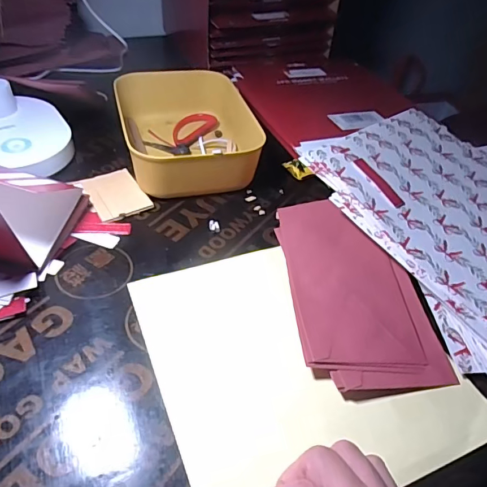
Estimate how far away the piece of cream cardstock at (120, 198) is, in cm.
44.5
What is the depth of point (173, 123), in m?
0.465
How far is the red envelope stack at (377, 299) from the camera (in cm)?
37.7
